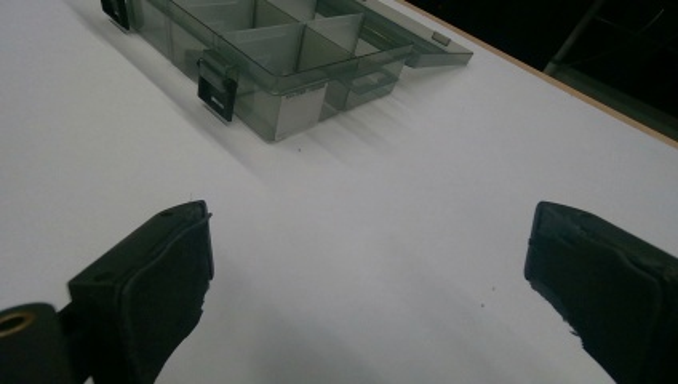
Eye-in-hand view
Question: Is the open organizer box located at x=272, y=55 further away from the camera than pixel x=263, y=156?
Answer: yes

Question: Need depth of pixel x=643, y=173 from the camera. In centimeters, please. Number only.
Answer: 29.7

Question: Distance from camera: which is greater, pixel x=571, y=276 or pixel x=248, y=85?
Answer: pixel x=248, y=85

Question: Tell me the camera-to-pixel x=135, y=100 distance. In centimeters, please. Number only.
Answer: 19.3

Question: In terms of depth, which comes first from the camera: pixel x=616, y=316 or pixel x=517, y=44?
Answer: pixel x=616, y=316

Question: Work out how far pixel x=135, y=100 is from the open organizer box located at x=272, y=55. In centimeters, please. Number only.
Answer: 8.3

